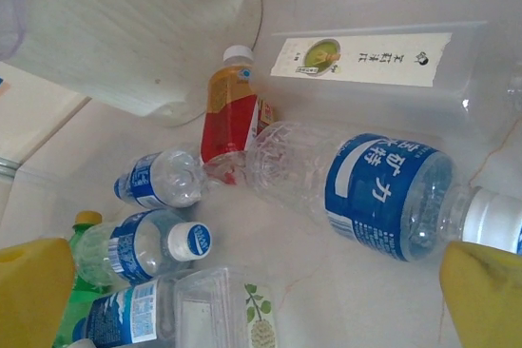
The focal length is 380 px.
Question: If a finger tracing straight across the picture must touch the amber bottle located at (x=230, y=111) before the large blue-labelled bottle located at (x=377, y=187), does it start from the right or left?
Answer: left

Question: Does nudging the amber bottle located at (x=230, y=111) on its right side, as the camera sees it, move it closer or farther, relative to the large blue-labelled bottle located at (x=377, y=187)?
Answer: farther

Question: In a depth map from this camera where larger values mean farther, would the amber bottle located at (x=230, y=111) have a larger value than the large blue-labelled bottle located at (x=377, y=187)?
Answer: yes

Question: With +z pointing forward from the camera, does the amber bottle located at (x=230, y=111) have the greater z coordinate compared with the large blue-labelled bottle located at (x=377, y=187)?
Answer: yes

